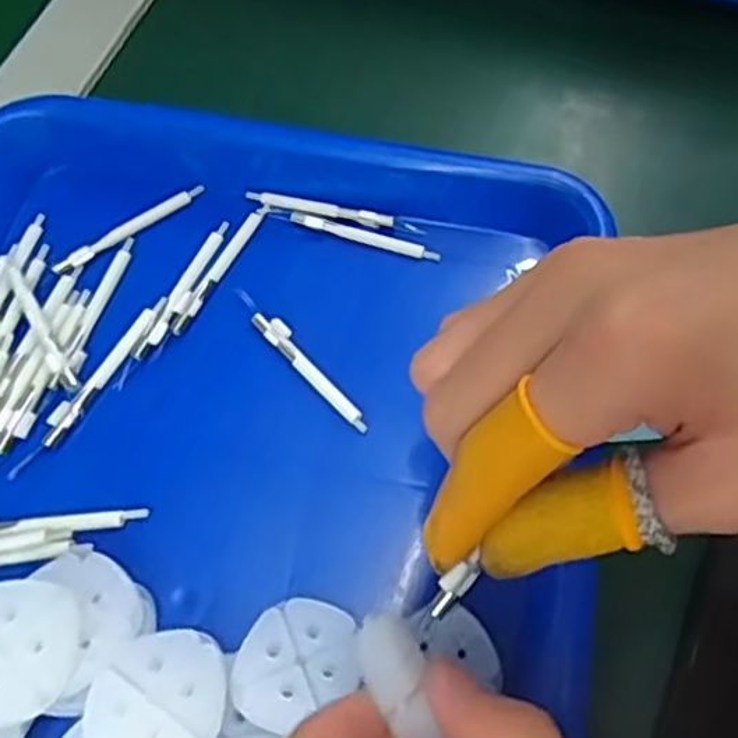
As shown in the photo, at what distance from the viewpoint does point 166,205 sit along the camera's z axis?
0.326 m

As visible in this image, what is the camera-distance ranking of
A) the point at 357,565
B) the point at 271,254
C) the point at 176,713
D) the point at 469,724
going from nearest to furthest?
the point at 469,724
the point at 176,713
the point at 357,565
the point at 271,254

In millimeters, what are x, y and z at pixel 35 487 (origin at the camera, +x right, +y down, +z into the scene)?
(-104, 34, 293)

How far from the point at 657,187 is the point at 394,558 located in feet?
0.606

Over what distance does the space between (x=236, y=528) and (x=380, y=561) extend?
0.159 feet

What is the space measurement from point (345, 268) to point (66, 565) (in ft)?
0.421

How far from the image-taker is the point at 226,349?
11.96 inches

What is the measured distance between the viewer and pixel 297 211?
0.321 m

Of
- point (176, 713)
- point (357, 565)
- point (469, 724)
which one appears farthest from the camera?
point (357, 565)

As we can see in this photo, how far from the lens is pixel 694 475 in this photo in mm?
188

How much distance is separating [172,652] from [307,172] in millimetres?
169

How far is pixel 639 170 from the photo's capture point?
0.327 meters

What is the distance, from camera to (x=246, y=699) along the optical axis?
0.255 m

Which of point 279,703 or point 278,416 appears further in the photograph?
point 278,416

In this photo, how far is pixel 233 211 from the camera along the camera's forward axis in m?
0.326

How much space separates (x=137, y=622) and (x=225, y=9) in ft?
0.894

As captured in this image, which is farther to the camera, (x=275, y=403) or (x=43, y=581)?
(x=275, y=403)

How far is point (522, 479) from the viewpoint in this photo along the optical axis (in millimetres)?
189

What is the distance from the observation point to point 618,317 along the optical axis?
164 mm

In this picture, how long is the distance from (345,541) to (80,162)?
0.179 metres

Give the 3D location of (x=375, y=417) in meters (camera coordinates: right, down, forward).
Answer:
(0.004, 0.015, 0.292)

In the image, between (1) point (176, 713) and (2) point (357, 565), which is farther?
(2) point (357, 565)

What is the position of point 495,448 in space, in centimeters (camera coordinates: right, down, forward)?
(3.0, 1.8, 19.1)
